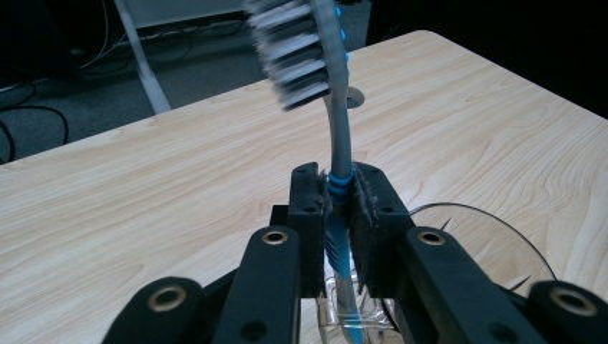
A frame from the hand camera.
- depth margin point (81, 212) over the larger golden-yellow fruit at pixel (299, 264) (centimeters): not visible
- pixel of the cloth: no cloth visible
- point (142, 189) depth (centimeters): 28.4
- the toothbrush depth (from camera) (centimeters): 9.5
